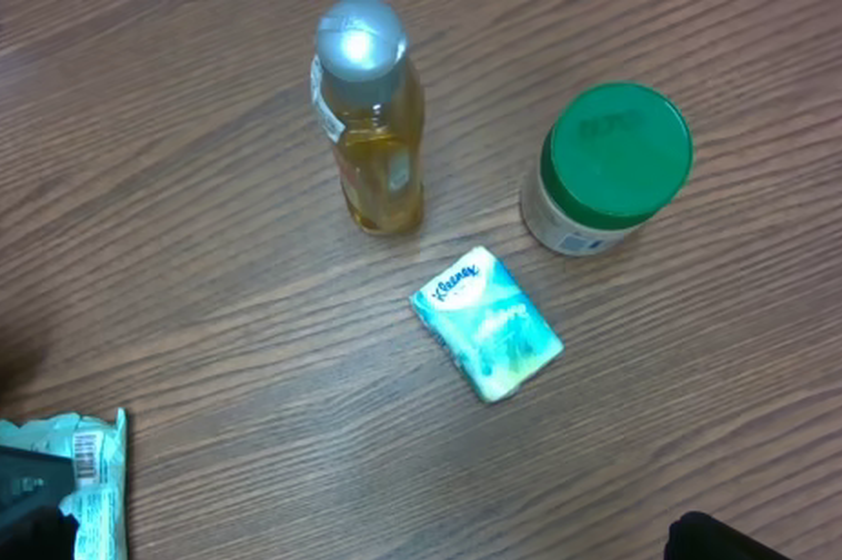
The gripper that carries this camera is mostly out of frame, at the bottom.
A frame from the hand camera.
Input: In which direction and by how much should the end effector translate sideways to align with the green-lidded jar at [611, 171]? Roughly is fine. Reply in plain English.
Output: For the green-lidded jar at [611, 171]: 10 cm to the right.
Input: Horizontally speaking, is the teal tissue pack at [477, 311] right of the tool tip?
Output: yes
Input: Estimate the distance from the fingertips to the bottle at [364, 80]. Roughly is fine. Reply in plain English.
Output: Distance is 16 cm.
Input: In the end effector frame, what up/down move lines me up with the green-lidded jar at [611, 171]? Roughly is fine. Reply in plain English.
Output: 2 cm up.
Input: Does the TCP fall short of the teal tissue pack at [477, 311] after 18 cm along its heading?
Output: yes
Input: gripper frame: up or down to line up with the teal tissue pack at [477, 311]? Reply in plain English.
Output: To aim directly at the teal tissue pack at [477, 311], the end effector must shift, in its own frame, down.
